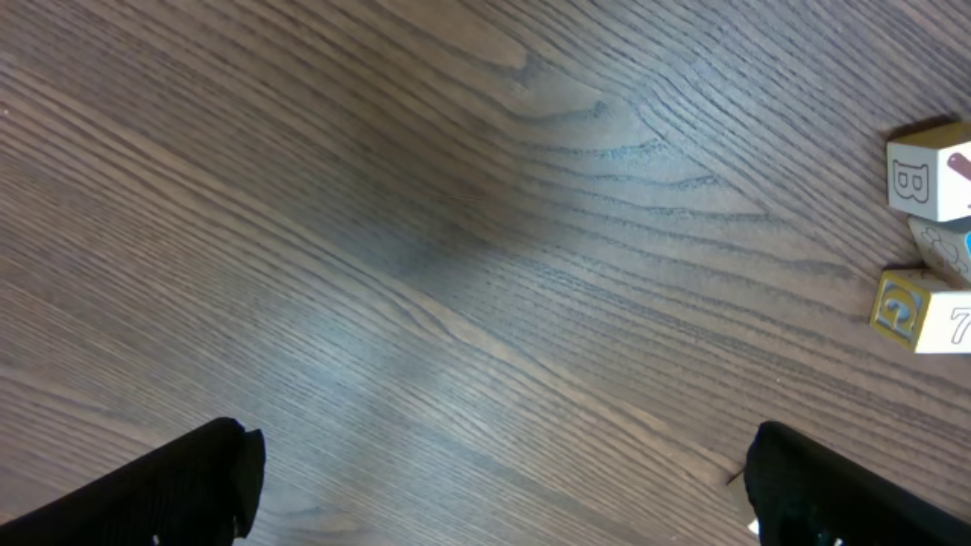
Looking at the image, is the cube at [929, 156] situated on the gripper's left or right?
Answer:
right
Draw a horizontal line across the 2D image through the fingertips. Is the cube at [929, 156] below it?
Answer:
no
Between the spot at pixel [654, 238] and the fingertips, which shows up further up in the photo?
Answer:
the spot at pixel [654, 238]
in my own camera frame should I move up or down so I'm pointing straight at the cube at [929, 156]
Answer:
up
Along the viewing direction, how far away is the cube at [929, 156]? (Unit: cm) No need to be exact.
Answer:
19
